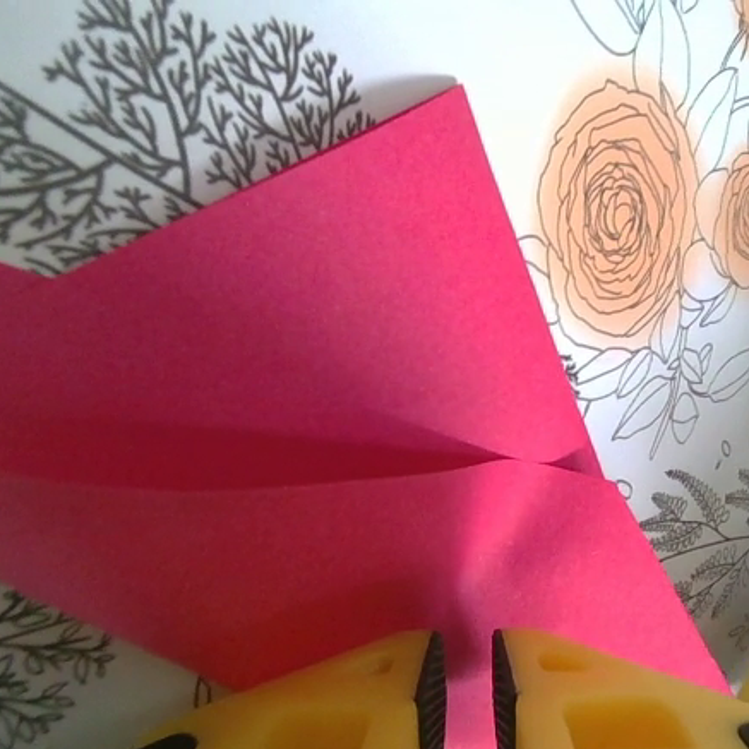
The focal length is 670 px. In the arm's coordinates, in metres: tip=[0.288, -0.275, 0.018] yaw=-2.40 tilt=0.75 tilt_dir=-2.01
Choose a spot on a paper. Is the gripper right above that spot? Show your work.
Paper: at (122, 429)
Spot straight below the gripper: (462, 654)
Offset right in the image ≈ -0.041 m
Offset up in the image ≈ 0.039 m
Image right, in the arm's axes = (cos(yaw), sin(yaw)) = (cos(-2.40), sin(-2.40)) = (-0.737, -0.675)
Image up, in the arm's axes = (-sin(yaw), cos(yaw)) = (0.675, -0.737)
Move = offset right * image right + offset up * image up = -0.041 * (-0.737, -0.675) + 0.039 * (0.675, -0.737) = (0.057, -0.001) m
Target = tip + move = (0.288, -0.275) + (0.057, -0.001) = (0.345, -0.276) m
Length of the move = sqrt(0.057^2 + (-0.001)^2) = 0.057 m
Lined up (within 0.02 m)? 0.057 >= 0.02, so no
